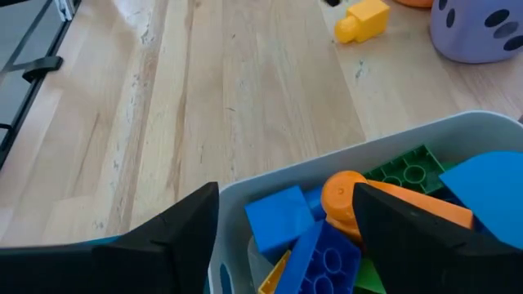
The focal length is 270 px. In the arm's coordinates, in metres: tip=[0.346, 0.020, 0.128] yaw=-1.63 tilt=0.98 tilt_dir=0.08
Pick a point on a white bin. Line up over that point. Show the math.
White bin: at (472, 133)
Spot straight below the gripper: (299, 232)
Error right in the picture: about 0.116 m
Error up in the picture: about 0.057 m
Picture right, in the arm's axes = (cos(yaw), sin(yaw)) = (cos(-1.63), sin(-1.63)) = (-0.059, -0.998)
Picture up, in the arm's axes = (-sin(yaw), cos(yaw)) = (0.998, -0.059)
Move = error right * picture right + error up * picture up = 0.116 * (-0.059, -0.998) + 0.057 * (0.998, -0.059) = (0.050, -0.119) m
New position = tip + move = (0.346, 0.020) + (0.050, -0.119) = (0.396, -0.099) m
Length of the move = sqrt(0.050^2 + (-0.119)^2) = 0.129 m
Lined up before moving (within 0.02 m)? 0.129 >= 0.02, so no
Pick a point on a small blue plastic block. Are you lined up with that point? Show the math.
Small blue plastic block: at (320, 272)
Spot straight below the gripper: (299, 232)
Error right in the picture: about 0.010 m
Error up in the picture: about -0.022 m
Picture right, in the arm's axes = (cos(yaw), sin(yaw)) = (cos(-1.63), sin(-1.63)) = (-0.059, -0.998)
Picture up, in the arm's axes = (-sin(yaw), cos(yaw)) = (0.998, -0.059)
Move = error right * picture right + error up * picture up = 0.010 * (-0.059, -0.998) + (-0.022) * (0.998, -0.059) = (-0.023, -0.009) m
New position = tip + move = (0.346, 0.020) + (-0.023, -0.009) = (0.323, 0.011) m
Length of the move = sqrt((-0.023)^2 + (-0.009)^2) = 0.025 m
Lined up (within 0.02 m)? 0.025 >= 0.02, so no
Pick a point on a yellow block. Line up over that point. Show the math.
Yellow block: at (271, 281)
Spot straight below the gripper: (299, 232)
Error right in the picture: about -0.019 m
Error up in the picture: about -0.023 m
Picture right, in the arm's axes = (cos(yaw), sin(yaw)) = (cos(-1.63), sin(-1.63)) = (-0.059, -0.998)
Picture up, in the arm's axes = (-sin(yaw), cos(yaw)) = (0.998, -0.059)
Move = error right * picture right + error up * picture up = -0.019 * (-0.059, -0.998) + (-0.023) * (0.998, -0.059) = (-0.022, 0.020) m
New position = tip + move = (0.346, 0.020) + (-0.022, 0.020) = (0.324, 0.040) m
Length of the move = sqrt((-0.022)^2 + 0.020^2) = 0.030 m
Lined up before moving (within 0.02 m)? 0.030 >= 0.02, so no
